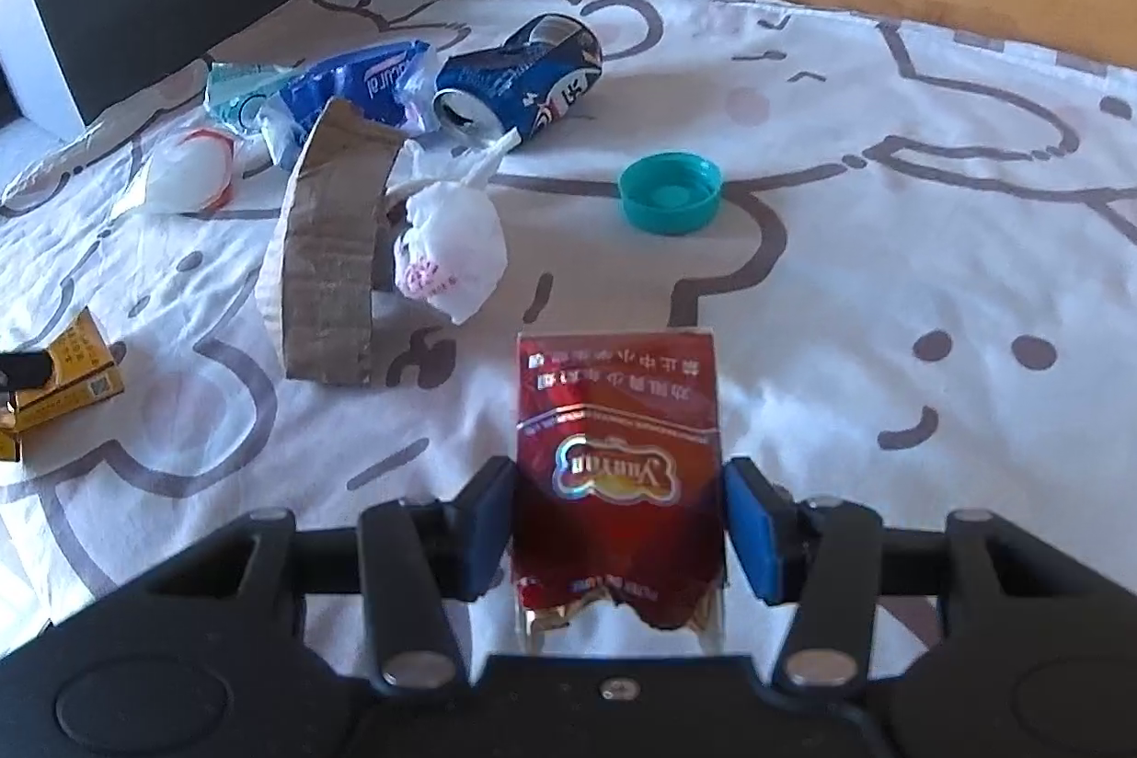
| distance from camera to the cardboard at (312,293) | 25.9 cm |
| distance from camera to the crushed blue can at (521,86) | 37.0 cm |
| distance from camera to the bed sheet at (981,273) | 27.6 cm |
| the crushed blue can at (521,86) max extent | 10.9 cm |
